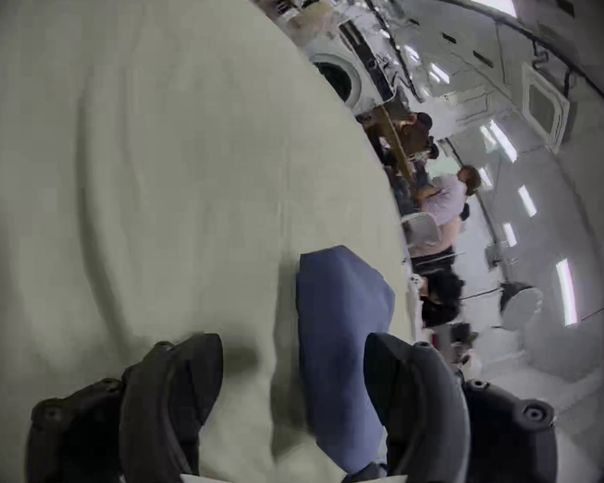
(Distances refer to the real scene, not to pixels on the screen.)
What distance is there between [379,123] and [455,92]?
6503 millimetres

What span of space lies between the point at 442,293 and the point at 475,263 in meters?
6.918

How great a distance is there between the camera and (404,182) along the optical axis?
68.71 inches

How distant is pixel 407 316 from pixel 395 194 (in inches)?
50.21

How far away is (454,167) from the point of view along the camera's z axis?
175.76 inches

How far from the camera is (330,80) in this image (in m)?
1.041

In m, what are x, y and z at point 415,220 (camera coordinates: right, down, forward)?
(0.779, -0.140, 1.375)

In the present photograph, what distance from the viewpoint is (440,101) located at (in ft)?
15.975

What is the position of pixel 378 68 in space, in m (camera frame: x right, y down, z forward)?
(0.445, -0.964, 0.930)

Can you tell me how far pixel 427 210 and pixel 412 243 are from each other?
30.3cm

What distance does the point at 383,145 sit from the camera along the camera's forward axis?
84.43 inches

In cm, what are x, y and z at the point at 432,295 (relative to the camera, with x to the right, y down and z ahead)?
(88.4, 36.7, 128.8)

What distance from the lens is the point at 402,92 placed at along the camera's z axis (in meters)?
1.951

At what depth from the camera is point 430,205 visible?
1430mm

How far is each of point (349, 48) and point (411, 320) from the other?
1292mm

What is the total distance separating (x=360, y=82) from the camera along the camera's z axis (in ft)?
3.358

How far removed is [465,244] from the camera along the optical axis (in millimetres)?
6308
